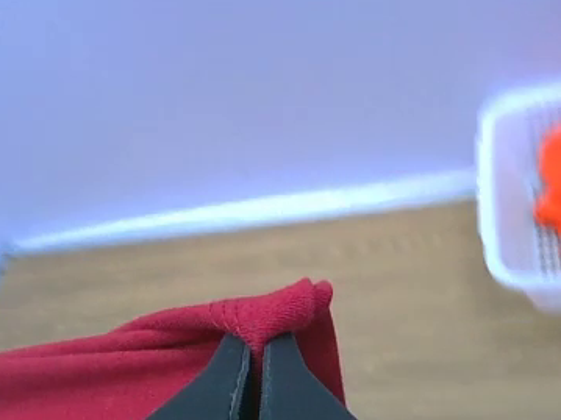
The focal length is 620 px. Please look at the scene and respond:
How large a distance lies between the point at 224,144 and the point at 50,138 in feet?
0.838

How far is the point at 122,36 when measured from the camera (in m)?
0.741

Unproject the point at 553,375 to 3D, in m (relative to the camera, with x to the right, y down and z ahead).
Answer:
(0.261, 0.158, 0.575)

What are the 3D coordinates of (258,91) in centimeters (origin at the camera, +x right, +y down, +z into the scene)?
(-2.6, -14.4, 76.7)

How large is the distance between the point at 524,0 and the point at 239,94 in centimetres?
33.6

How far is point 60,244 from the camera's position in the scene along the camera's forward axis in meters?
0.990

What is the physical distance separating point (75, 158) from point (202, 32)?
312mm

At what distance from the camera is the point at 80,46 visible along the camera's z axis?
761mm

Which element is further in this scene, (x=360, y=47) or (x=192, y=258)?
(x=192, y=258)

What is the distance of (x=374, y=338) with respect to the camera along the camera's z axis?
26.48 inches

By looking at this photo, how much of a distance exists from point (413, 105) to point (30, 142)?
543mm

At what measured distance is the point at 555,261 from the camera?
0.653m

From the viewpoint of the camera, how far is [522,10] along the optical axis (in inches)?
25.10

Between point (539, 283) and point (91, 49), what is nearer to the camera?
point (539, 283)

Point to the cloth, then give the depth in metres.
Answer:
(275, 313), 0.136 metres

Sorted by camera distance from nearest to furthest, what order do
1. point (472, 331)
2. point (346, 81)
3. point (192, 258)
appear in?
1. point (472, 331)
2. point (346, 81)
3. point (192, 258)

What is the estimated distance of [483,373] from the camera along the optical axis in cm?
60.1

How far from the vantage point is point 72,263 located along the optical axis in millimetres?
946
